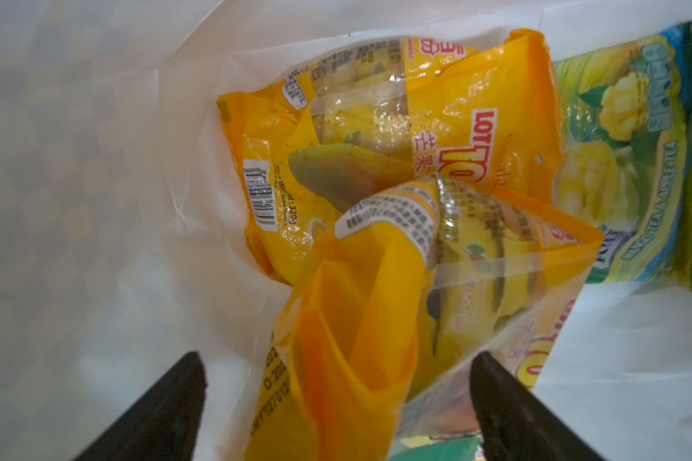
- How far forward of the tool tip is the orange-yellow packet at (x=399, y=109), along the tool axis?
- Around 8.6 cm.
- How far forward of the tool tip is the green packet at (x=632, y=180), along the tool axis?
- Around 8.4 cm.
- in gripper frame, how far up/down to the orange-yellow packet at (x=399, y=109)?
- 5.1 cm up.
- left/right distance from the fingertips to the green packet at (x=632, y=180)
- 14.7 cm right.
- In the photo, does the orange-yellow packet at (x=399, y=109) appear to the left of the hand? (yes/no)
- No.
